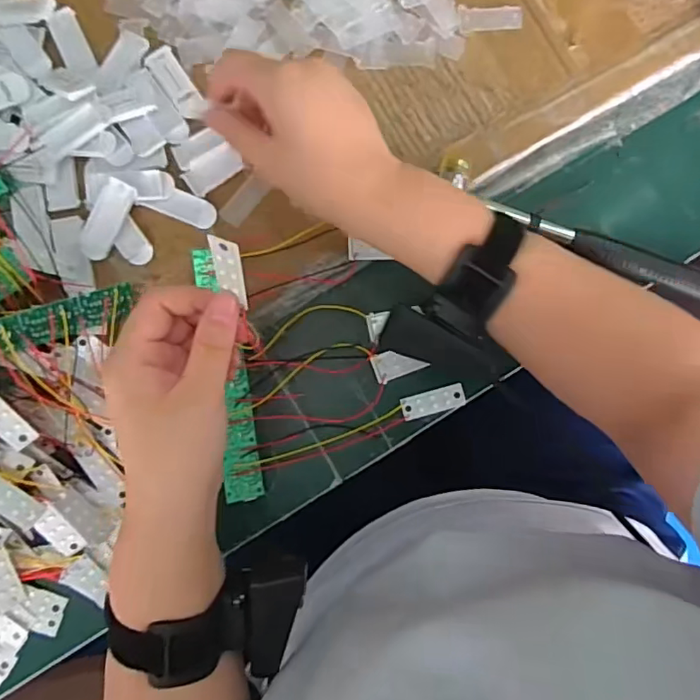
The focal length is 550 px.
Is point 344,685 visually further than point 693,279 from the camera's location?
No

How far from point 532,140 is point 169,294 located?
289mm

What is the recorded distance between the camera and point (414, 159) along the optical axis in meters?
0.409

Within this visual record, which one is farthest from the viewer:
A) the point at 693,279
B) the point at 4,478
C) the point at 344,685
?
the point at 693,279

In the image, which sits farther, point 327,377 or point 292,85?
point 327,377

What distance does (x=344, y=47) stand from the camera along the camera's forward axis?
405mm

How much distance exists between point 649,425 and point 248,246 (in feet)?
0.971

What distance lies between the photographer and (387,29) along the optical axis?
0.404m

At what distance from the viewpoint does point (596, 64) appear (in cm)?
40.7

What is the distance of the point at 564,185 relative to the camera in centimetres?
41.2

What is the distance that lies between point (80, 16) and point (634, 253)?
44.4 centimetres

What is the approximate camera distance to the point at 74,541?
39.2cm

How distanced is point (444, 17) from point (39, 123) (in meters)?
0.300

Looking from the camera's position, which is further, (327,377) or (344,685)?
(327,377)

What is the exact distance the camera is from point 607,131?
1.340 ft

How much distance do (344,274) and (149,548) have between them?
0.718 ft

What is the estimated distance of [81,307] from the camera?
0.374 metres

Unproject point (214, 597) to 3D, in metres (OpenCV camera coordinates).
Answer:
(-0.073, 0.137, 0.313)

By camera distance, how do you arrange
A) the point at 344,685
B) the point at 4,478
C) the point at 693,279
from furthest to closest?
the point at 693,279, the point at 4,478, the point at 344,685

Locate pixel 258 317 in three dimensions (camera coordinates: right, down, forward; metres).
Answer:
(-0.064, -0.024, 0.405)

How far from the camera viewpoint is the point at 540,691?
8.89 inches

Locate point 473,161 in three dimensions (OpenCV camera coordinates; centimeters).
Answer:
(9.3, -14.0, 40.0)

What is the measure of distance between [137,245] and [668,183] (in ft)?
1.321
